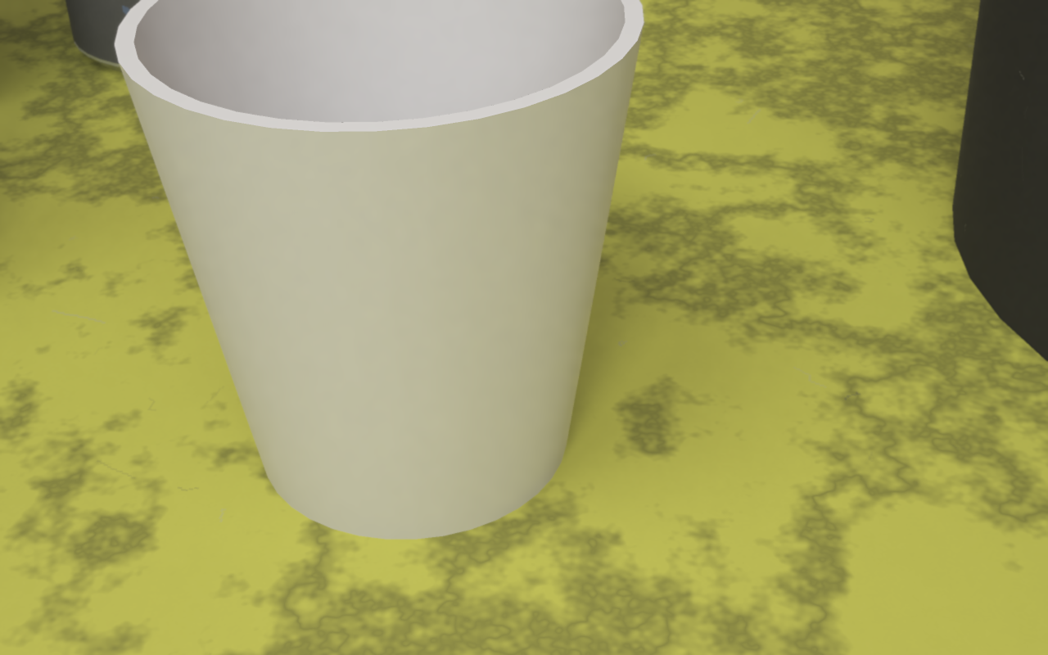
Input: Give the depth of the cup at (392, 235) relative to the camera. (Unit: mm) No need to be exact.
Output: 212
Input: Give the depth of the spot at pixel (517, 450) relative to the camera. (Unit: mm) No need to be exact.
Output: 254
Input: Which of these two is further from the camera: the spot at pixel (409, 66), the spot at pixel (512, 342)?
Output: spot at pixel (409, 66)
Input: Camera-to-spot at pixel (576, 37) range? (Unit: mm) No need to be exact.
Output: 258
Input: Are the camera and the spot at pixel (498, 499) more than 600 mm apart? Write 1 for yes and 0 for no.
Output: 0
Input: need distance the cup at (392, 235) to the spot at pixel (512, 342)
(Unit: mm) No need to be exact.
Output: 33
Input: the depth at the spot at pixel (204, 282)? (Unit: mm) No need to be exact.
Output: 239
